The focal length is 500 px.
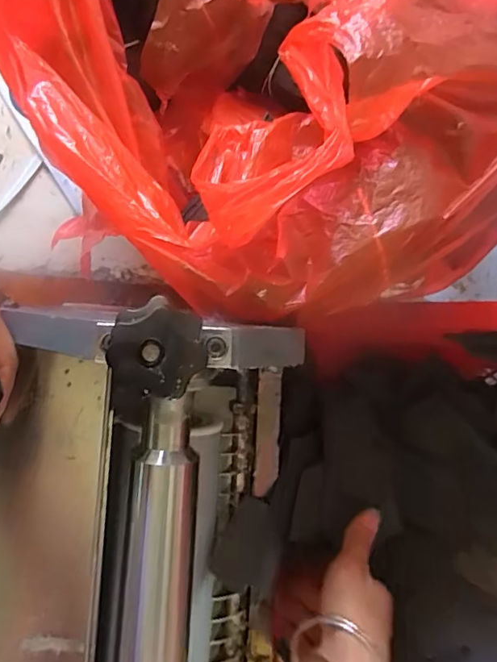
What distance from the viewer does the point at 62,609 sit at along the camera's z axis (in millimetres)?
358

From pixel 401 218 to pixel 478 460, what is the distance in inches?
10.06

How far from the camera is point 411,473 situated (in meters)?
0.494

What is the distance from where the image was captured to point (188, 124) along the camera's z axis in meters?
0.422

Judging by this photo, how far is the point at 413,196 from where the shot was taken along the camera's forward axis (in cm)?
29.1

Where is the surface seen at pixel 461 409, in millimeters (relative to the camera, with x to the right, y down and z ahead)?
(180, 54, 477)

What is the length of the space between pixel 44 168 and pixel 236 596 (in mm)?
439

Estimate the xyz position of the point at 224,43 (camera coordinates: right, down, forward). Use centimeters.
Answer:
(-1.8, -22.9, 34.7)

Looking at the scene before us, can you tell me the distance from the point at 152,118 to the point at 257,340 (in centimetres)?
19.2

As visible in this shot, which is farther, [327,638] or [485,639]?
[485,639]

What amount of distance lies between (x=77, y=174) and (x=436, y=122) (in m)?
0.235

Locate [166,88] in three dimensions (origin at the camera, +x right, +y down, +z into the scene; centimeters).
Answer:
(-6.6, -19.7, 35.8)

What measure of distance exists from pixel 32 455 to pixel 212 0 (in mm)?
346

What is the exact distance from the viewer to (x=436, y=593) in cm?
49.9

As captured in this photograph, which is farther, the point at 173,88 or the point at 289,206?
the point at 173,88

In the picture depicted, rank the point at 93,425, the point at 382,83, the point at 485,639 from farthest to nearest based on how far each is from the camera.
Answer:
the point at 485,639 > the point at 93,425 > the point at 382,83

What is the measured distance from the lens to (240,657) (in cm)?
41.0

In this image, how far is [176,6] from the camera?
31.9cm

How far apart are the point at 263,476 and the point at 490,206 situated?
0.835ft

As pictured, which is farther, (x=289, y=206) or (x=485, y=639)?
(x=485, y=639)

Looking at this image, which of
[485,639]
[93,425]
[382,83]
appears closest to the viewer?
[382,83]

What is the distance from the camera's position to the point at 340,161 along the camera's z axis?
0.253 m

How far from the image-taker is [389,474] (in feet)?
1.663
